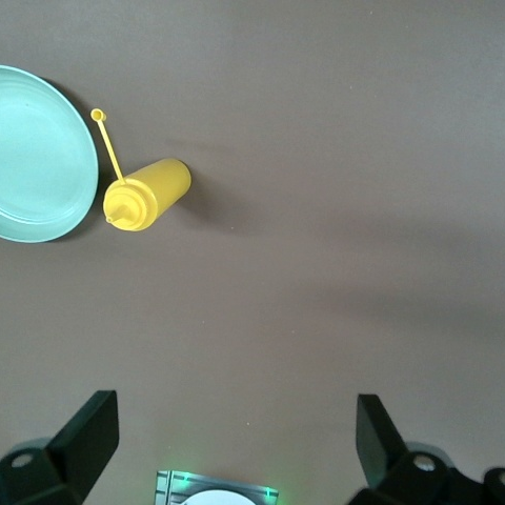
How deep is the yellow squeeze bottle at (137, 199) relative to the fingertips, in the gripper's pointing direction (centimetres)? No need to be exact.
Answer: approximately 19 centimetres
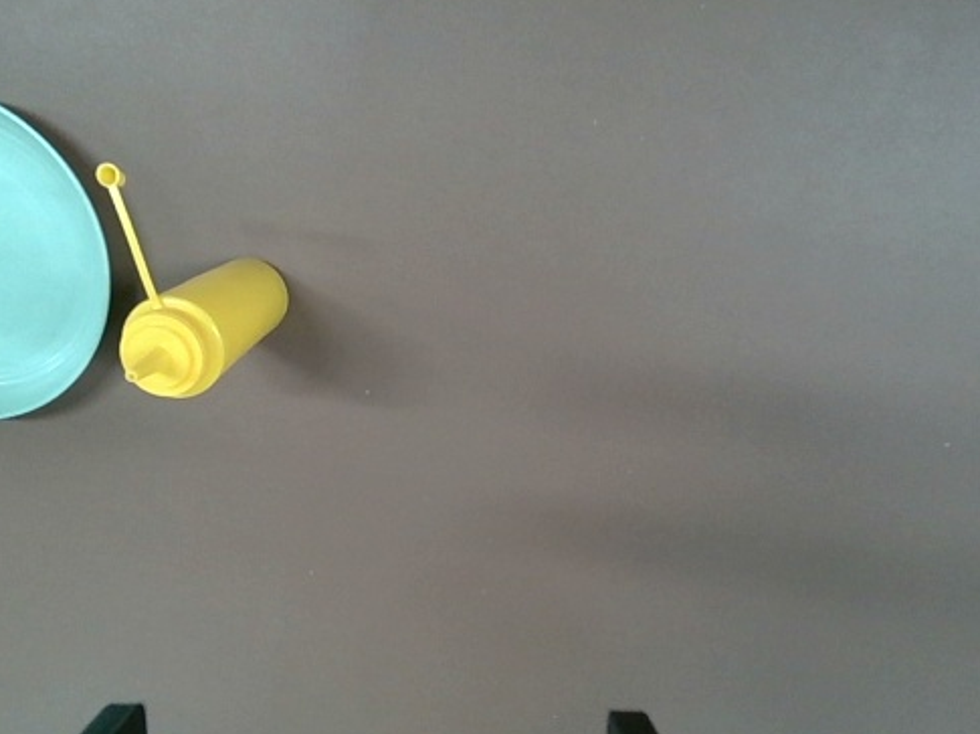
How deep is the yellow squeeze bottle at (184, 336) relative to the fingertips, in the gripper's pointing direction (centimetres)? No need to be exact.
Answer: approximately 20 centimetres
